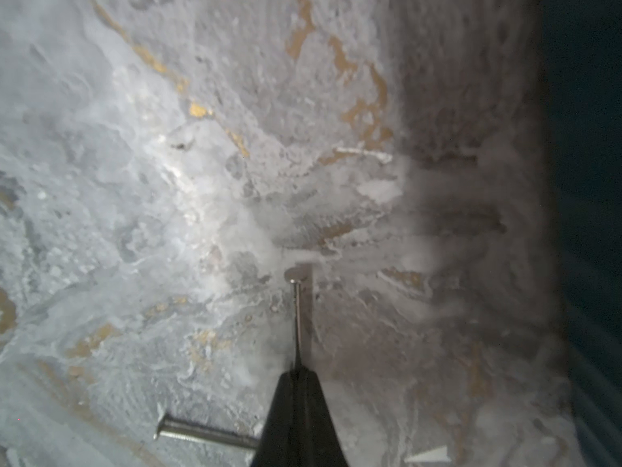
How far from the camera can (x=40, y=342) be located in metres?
0.092

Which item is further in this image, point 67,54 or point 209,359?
point 209,359

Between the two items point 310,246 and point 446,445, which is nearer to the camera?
point 310,246

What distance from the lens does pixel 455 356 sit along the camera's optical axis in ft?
0.311

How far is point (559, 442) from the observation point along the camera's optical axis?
0.110 meters

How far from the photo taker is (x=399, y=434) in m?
0.108

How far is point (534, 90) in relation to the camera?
2.64 inches

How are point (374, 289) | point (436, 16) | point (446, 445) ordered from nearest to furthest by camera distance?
point (436, 16) → point (374, 289) → point (446, 445)

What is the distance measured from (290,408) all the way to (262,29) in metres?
0.089

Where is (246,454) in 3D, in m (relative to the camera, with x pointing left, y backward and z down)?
(0.027, -0.112, 0.085)

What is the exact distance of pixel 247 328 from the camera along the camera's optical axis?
0.090m

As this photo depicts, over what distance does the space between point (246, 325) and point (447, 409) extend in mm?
81

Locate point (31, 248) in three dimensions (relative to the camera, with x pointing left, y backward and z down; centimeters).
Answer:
(8.4, -8.0, 0.4)

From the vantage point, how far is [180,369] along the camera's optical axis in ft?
0.315

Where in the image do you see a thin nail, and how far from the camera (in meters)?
(296, 312), 0.088 meters

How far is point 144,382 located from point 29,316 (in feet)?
0.139

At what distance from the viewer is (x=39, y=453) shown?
0.112m
